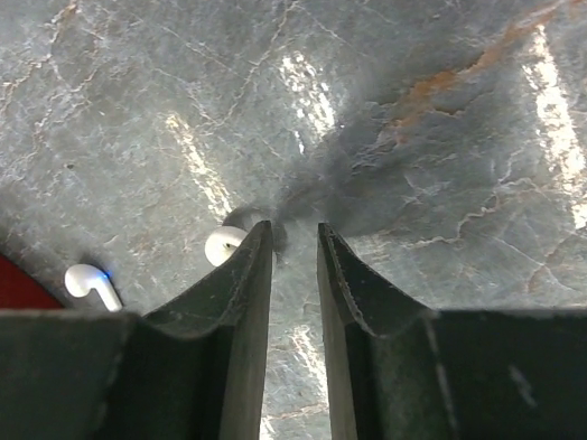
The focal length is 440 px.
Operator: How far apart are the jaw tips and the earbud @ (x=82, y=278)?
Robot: Approximately 11.6 cm.
